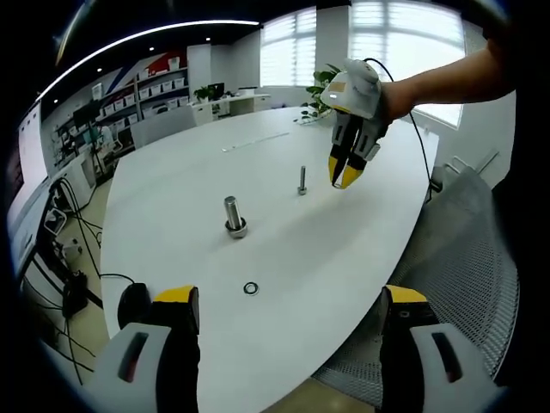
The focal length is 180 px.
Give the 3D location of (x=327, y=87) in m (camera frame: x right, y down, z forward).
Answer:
(0.057, -0.163, 0.196)

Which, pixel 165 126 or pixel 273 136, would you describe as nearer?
pixel 273 136

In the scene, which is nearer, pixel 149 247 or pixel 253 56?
pixel 149 247

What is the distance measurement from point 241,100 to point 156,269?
12.302ft

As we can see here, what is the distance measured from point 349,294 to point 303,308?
0.063 m

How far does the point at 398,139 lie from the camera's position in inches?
32.23

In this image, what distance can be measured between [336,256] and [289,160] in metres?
0.339

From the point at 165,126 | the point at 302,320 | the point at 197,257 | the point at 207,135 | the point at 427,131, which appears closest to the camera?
the point at 302,320

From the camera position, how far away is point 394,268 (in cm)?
23.6

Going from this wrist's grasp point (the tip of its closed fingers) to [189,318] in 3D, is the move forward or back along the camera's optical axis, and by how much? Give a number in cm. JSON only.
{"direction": "back", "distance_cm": 4.8}

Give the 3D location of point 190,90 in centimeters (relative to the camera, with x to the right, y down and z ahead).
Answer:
(-235.8, -299.7, 336.8)

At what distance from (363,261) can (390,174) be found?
1.170ft

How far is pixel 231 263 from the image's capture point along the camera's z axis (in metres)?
0.247

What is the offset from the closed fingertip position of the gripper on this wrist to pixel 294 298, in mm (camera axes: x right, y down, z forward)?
(9, 52, 93)

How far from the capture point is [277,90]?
3600 millimetres

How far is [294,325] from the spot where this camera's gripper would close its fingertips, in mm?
99

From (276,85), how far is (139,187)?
168.98 inches

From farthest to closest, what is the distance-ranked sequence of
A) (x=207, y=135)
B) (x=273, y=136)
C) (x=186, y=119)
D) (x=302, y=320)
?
(x=186, y=119) > (x=207, y=135) > (x=273, y=136) > (x=302, y=320)

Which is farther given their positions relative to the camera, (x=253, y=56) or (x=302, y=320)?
(x=253, y=56)

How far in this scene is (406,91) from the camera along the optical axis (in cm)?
18.4

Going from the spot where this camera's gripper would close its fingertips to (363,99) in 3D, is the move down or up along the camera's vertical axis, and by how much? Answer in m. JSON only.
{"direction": "up", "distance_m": 0.194}

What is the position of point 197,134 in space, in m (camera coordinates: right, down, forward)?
(-0.444, -0.386, 0.790)

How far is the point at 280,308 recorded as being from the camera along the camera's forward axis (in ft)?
0.650

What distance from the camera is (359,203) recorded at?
35.9 centimetres

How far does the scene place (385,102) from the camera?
0.199 meters

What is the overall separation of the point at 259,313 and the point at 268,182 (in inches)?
11.50

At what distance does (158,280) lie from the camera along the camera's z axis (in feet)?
0.694
